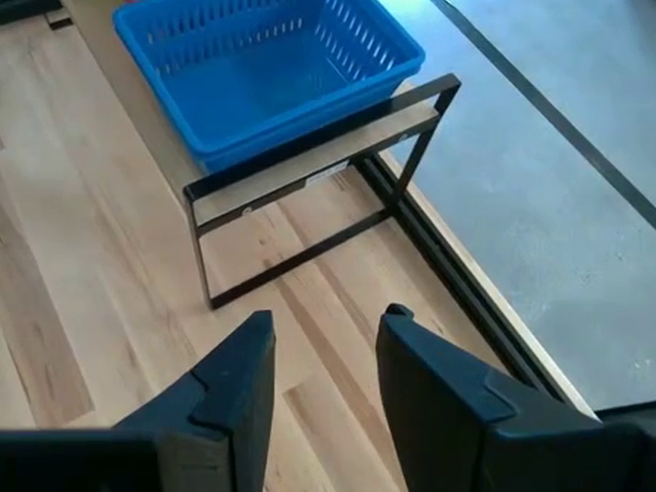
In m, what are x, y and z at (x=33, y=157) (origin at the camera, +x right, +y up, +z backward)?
(-0.294, 0.088, -0.450)

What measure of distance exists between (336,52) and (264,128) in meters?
0.13

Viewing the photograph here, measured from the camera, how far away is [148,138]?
31.5 centimetres

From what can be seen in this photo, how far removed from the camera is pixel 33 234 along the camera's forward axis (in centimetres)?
41.5

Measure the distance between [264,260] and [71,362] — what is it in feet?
0.61

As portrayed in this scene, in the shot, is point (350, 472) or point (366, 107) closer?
point (366, 107)

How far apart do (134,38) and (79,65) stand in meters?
0.29

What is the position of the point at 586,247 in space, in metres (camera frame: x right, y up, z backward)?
(0.813, -0.005, -1.579)

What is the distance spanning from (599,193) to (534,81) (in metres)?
0.51

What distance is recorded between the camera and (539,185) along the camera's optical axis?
5.447 feet

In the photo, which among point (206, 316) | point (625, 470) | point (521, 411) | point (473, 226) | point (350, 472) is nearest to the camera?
point (625, 470)

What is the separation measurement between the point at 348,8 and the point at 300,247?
215 millimetres

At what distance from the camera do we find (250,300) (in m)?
0.43

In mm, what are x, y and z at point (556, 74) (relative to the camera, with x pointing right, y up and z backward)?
(884, 668, -1930)

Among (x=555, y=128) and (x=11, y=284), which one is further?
(x=555, y=128)

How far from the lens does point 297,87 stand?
335 mm

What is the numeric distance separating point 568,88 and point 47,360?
203.4 cm

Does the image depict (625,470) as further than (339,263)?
No

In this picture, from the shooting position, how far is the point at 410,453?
0.09m

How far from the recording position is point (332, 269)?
455 millimetres

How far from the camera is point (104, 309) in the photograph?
1.306ft

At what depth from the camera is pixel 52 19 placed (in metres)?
0.53

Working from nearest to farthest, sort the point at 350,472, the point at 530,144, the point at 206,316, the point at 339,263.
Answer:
the point at 350,472 < the point at 206,316 < the point at 339,263 < the point at 530,144
